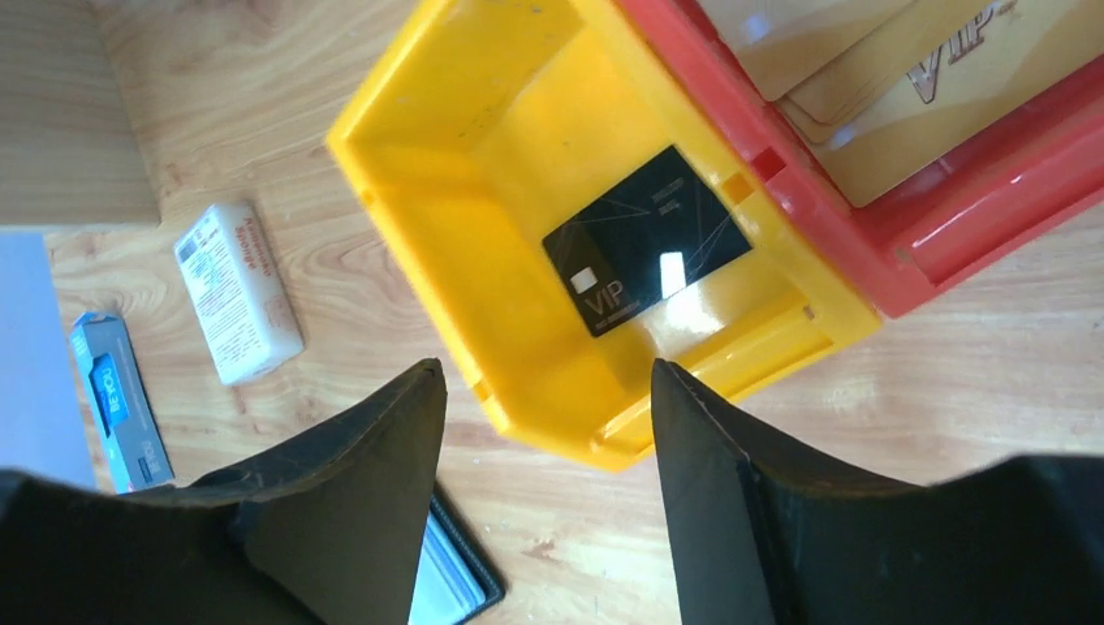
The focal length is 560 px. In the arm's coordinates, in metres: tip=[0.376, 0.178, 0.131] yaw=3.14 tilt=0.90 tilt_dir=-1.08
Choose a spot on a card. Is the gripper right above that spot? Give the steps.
Card: pixel (1036, 39)
Spot straight below the gripper: (666, 325)
Error right in the picture: about 0.115 m
Error up in the picture: about 0.092 m
Picture right, in the arm's axes = (cos(yaw), sin(yaw)) = (cos(3.14), sin(3.14)) = (-1.000, 0.002)
Picture up, in the arm's axes = (-sin(yaw), cos(yaw)) = (-0.002, -1.000)
Move = error right * picture right + error up * picture up = 0.115 * (-1.000, 0.002) + 0.092 * (-0.002, -1.000) = (-0.115, -0.092) m
Target = tip + move = (0.376, 0.178) + (-0.115, -0.092) = (0.261, 0.086) m
Distance to move = sqrt((-0.115)^2 + (-0.092)^2) = 0.147 m
Lined up (within 0.02 m)? 0.147 >= 0.02, so no
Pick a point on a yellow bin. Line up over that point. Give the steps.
Yellow bin: pixel (542, 169)
Spot straight below the gripper: (666, 325)
Error right in the picture: about -0.058 m
Error up in the picture: about 0.070 m
Picture right, in the arm's axes = (cos(yaw), sin(yaw)) = (cos(3.14), sin(3.14)) = (-1.000, 0.002)
Picture up, in the arm's axes = (-sin(yaw), cos(yaw)) = (-0.002, -1.000)
Move = error right * picture right + error up * picture up = -0.058 * (-1.000, 0.002) + 0.070 * (-0.002, -1.000) = (0.058, -0.070) m
Target = tip + move = (0.376, 0.178) + (0.058, -0.070) = (0.434, 0.108) m
Distance to move = sqrt(0.058^2 + (-0.070)^2) = 0.091 m
Lined up already (within 0.02 m)? 0.091 >= 0.02, so no
